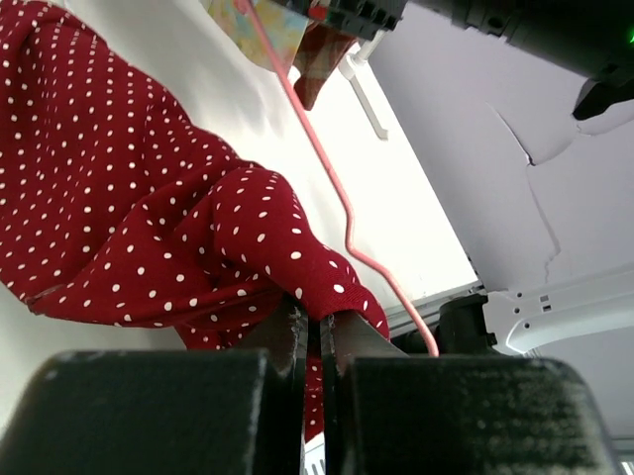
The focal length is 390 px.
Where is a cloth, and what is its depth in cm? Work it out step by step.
Location: (137, 223)
Endpoints: (75, 320), (217, 136)
Size in the image = √((217 - 75)² + (320 - 136)²) = 232 px
Actual size ≈ 12.8 cm
Distance from the camera = focal length · actual size / size in the image = 390 · 12.8 / 232 = 21.5 cm
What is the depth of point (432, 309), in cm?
62.9
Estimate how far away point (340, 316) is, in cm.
10.3
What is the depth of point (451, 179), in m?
0.83
